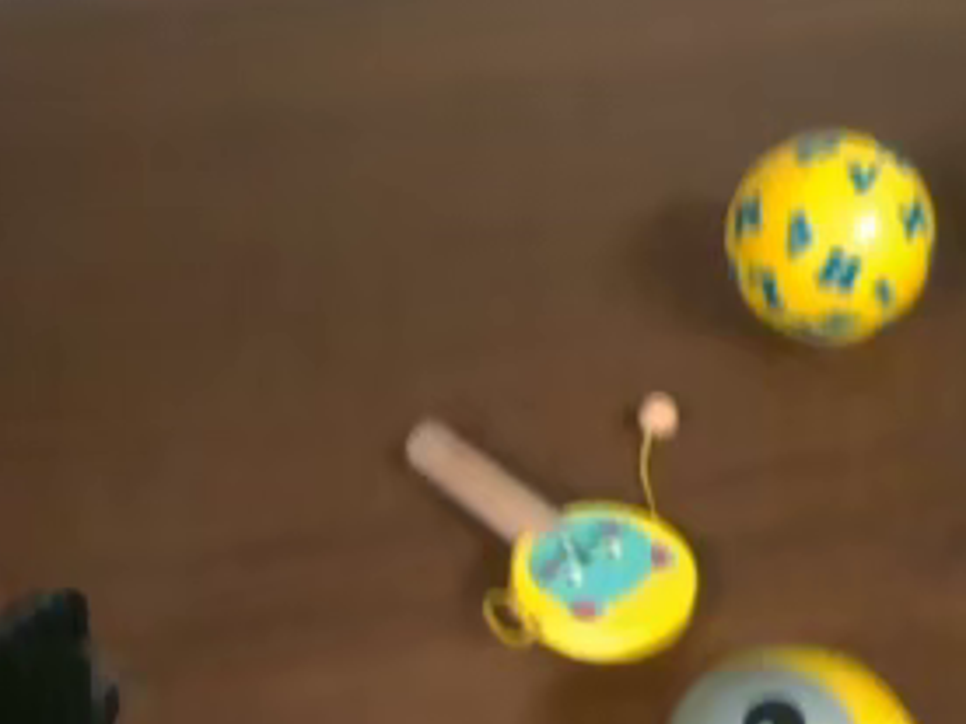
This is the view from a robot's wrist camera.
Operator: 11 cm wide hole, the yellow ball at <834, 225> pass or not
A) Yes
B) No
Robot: A
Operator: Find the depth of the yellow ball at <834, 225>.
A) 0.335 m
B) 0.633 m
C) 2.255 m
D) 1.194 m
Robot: A
